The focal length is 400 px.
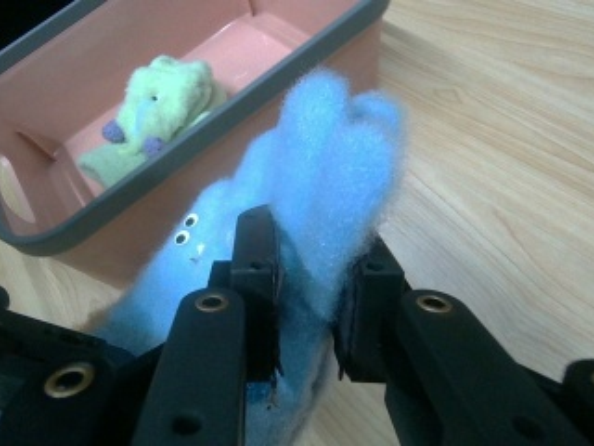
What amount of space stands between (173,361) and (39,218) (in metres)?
0.241

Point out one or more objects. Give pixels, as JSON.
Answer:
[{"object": "pink plastic bin", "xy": [36, 223]}]

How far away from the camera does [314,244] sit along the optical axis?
8.5 cm

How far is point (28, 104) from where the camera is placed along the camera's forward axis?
30.4cm

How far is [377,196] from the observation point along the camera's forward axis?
8.2 cm

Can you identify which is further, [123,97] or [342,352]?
[123,97]

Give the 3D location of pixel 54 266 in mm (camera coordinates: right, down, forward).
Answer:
(-179, 32, 281)

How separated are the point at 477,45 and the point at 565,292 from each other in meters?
0.186

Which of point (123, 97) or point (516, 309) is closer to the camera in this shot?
point (516, 309)

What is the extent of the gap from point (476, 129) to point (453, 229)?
75 millimetres

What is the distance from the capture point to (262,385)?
81 millimetres

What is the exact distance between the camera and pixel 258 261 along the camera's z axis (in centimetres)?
7.6

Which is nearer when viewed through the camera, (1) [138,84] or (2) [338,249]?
(2) [338,249]

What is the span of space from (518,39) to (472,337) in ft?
1.003

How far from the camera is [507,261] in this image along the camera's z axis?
22.7 centimetres

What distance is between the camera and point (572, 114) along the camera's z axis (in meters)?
0.263

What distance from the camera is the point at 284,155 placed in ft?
0.303

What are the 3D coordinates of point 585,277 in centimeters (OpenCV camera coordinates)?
(14.4, 2.8, 21.6)
